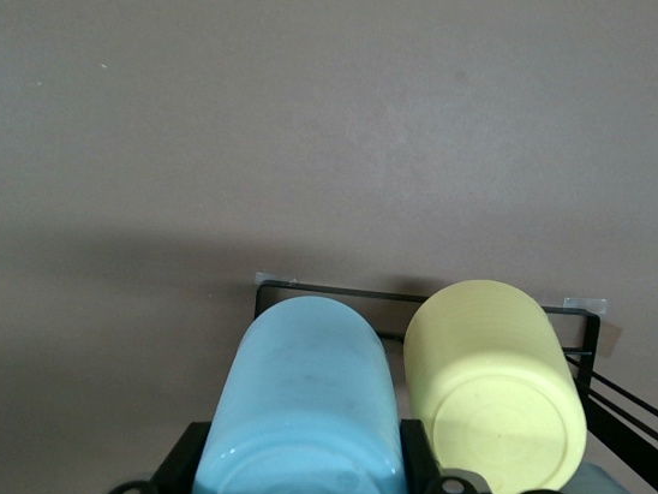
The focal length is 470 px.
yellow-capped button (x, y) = not found
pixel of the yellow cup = (496, 387)
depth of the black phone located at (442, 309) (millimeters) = not in frame
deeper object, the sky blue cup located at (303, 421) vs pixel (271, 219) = pixel (271, 219)
